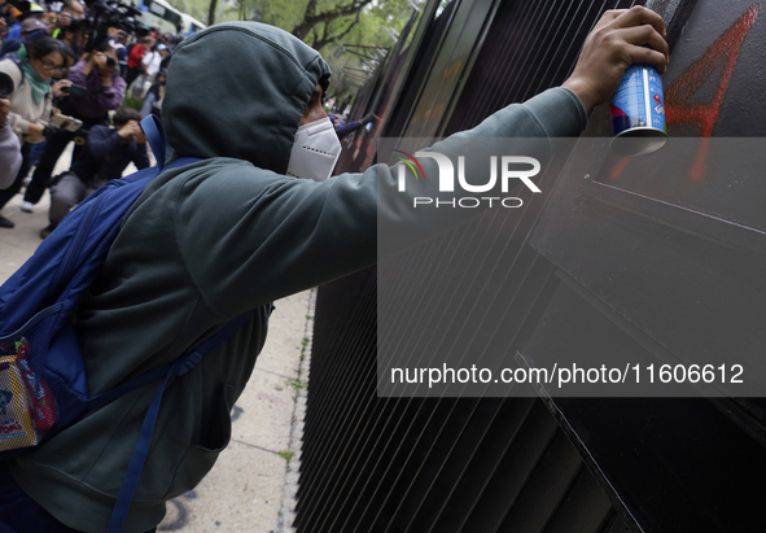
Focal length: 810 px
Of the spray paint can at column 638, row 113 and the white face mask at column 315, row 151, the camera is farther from the white face mask.
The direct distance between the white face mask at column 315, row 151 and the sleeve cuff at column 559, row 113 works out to 20.0 inches.
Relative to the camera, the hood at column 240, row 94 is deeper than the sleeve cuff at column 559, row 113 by 6.4 inches.
